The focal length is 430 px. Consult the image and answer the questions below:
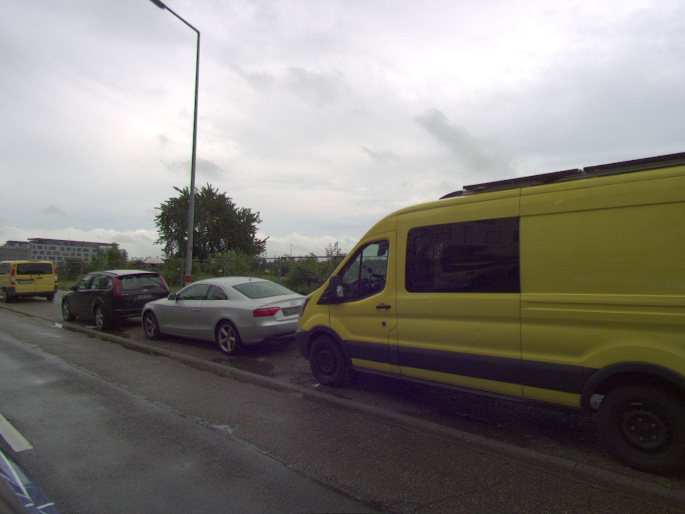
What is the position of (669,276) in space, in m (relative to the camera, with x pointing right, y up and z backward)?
(2.54, -0.15, -3.28)

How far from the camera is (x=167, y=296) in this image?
10.0 m

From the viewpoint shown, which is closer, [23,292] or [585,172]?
[585,172]

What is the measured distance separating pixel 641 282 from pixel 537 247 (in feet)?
2.79

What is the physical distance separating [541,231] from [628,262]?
29.0 inches

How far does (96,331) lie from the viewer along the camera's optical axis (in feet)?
35.8

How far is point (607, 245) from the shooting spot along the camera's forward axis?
3.55 m

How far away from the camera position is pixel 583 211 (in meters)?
3.71

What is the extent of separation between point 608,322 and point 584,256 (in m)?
0.57

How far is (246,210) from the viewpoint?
5575 centimetres

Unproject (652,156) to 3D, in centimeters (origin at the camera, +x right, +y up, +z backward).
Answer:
(258, 81, -351)

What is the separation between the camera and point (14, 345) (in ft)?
27.9

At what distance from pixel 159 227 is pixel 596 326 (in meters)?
53.8

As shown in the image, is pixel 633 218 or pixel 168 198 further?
pixel 168 198

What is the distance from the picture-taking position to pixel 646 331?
337cm

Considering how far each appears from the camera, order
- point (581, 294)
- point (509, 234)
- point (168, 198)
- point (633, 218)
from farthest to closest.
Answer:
point (168, 198), point (509, 234), point (581, 294), point (633, 218)

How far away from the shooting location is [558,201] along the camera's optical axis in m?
3.84

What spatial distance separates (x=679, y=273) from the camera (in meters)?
3.24

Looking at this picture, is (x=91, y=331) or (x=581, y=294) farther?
(x=91, y=331)

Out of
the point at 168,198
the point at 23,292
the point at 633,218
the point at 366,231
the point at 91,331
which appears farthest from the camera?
the point at 168,198

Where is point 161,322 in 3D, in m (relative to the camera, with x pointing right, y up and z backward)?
(-3.94, -1.39, -9.37)

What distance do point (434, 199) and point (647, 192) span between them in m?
1.98

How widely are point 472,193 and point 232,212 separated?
53980 mm
